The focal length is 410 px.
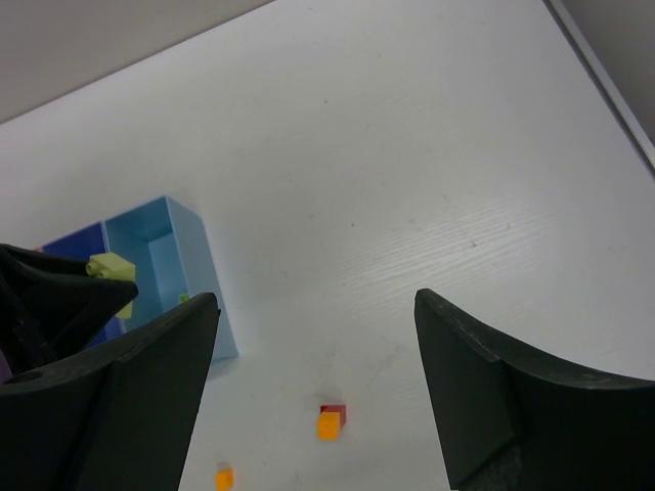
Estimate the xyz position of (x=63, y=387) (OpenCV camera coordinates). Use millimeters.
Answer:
(-44, 23, 67)

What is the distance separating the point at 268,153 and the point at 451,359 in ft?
1.32

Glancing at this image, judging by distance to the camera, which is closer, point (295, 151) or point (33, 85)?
point (295, 151)

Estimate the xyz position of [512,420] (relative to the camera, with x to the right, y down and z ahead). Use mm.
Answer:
(32, 30, 71)

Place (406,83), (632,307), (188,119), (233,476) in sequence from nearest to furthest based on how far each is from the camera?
(632,307), (233,476), (406,83), (188,119)

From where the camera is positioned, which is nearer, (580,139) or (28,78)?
(580,139)

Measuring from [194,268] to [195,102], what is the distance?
232mm

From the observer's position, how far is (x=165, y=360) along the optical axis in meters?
0.10

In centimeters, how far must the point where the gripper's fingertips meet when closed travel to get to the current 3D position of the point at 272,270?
29.1

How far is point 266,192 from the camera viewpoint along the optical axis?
0.46m

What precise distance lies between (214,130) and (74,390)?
0.47 metres

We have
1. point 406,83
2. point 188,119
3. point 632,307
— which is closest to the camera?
point 632,307

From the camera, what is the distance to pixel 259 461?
392 millimetres

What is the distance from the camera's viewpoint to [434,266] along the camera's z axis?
0.40m

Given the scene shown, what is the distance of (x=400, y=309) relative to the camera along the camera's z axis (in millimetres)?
400

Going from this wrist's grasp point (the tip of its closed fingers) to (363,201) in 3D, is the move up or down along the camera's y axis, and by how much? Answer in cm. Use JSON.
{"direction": "up", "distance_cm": 7.0}

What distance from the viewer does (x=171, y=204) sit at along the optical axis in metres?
0.40

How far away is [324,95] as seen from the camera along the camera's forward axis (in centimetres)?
47.3

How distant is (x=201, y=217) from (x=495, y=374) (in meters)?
0.43

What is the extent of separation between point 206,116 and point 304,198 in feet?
0.57

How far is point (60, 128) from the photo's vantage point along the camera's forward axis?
539mm

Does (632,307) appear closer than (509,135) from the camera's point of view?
Yes

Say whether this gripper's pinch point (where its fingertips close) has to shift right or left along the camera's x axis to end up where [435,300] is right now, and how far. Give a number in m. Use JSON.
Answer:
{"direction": "right", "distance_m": 0.038}

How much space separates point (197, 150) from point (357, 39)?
0.773 ft

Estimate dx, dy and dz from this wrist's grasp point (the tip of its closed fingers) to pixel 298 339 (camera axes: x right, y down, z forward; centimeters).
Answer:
(-2.7, 7.3, 26.3)

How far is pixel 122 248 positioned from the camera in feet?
1.37

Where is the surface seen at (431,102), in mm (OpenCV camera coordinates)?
(113, -161, 446)
